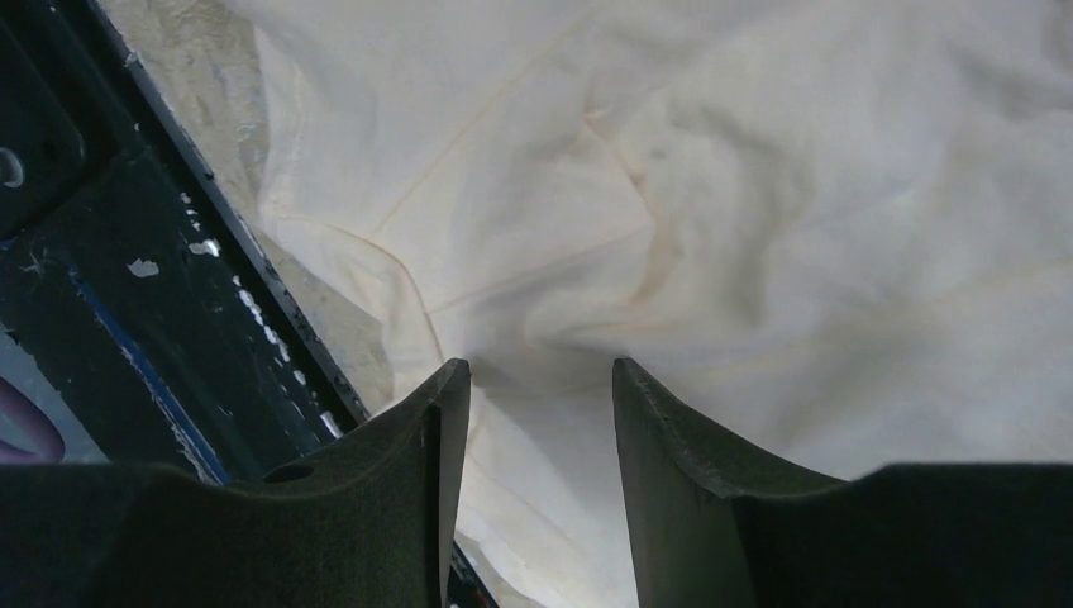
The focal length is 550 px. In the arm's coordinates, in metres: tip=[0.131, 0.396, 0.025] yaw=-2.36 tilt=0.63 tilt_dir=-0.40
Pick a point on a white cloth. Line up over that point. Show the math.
White cloth: pixel (735, 190)
Where the gripper would land: (555, 349)
Offset right in the picture ≈ 0.046 m
Offset up in the picture ≈ 0.048 m
Picture right, in the arm's axes = (cos(yaw), sin(yaw)) = (cos(-2.36), sin(-2.36)) = (-0.710, -0.704)
Picture up, in the arm's axes = (-sin(yaw), cos(yaw)) = (0.704, -0.710)
Move = offset right × picture right + offset up × picture up = 0.046 × (-0.710, -0.704) + 0.048 × (0.704, -0.710) = (0.001, -0.066) m
Target = tip + move = (0.131, 0.396) + (0.001, -0.066) = (0.132, 0.330) m
Length of the move = √(0.001² + (-0.066)²) = 0.066 m
Lined up to begin with (within 0.02 m)? 0.066 ≥ 0.02, so no
